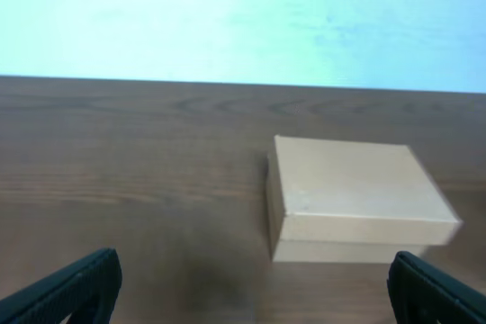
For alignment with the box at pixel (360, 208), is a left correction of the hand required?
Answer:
no
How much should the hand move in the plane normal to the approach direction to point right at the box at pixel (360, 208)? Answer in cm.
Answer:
11.5 right / 10.9 down
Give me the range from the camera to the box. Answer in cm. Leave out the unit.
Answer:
31.3
